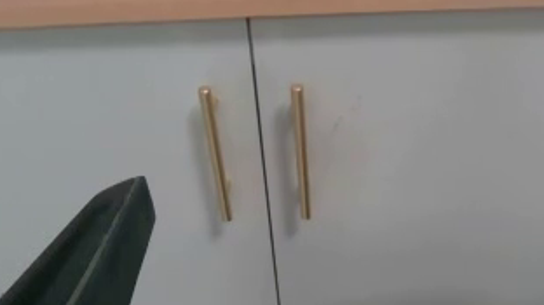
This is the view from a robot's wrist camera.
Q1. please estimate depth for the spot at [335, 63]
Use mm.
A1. 492

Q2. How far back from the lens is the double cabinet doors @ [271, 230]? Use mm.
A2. 601

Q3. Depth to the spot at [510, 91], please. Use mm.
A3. 505

